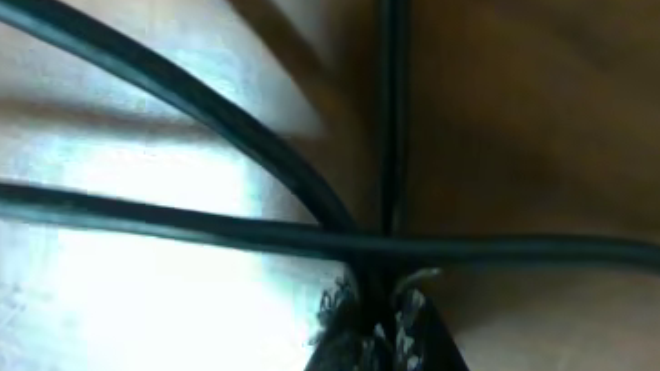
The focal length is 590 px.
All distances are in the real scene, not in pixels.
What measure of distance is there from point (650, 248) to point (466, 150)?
3.3 cm

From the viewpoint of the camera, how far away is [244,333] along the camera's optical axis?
0.337 ft

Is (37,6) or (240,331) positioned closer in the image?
(37,6)

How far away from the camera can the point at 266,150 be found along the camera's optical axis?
0.09 m

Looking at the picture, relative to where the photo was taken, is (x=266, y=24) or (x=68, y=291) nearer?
(x=266, y=24)

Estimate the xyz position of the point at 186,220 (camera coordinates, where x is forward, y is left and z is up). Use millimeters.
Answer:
(94, 22, -5)

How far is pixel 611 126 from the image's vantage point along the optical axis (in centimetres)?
8.3

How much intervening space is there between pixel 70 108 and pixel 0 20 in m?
0.01

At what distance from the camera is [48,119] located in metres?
0.09

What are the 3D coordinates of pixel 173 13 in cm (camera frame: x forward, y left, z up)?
(8.3, 2.2, 2.4)

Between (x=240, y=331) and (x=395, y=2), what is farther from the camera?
(x=240, y=331)

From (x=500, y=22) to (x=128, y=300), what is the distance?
0.244 feet

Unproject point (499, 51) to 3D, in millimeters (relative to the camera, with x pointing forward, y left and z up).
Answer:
(81, -24, 19)

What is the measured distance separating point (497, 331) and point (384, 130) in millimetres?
40

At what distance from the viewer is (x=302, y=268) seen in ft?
0.32

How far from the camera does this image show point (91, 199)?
95mm

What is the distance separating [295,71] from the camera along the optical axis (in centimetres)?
8.4

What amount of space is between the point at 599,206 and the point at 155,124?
6.8 cm

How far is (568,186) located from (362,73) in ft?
0.12

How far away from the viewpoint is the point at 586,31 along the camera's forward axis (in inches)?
3.08

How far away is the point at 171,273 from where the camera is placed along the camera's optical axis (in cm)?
10.0
